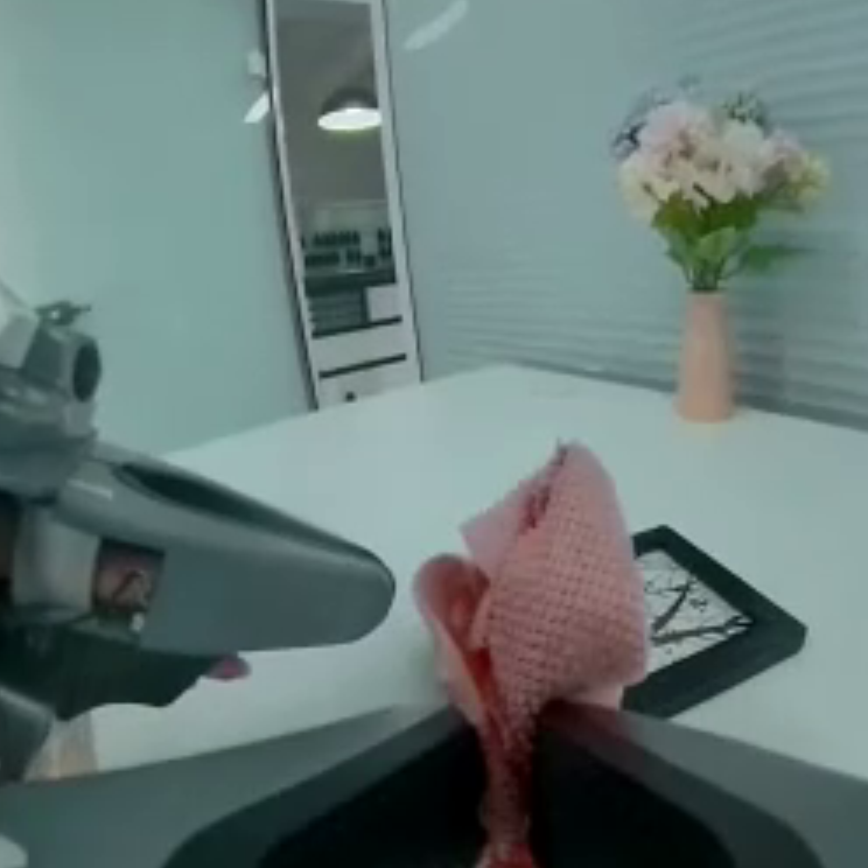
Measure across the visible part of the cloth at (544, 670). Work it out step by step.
True size ≈ 4.1 cm
Edges: (450, 691), (645, 649)
Size in pixels = √((645 − 450)² + (691 − 649)²) = 199 px
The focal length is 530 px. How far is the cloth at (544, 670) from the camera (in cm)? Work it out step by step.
Depth = focal length × true size / size in pixels = 530 × 4.1 / 199 = 10.9 cm
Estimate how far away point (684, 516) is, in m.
0.343
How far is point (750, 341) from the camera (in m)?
0.547
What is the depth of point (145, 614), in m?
0.108
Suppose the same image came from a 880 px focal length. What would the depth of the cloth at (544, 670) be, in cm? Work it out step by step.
Depth = focal length × true size / size in pixels = 880 × 4.1 / 199 = 18.1 cm
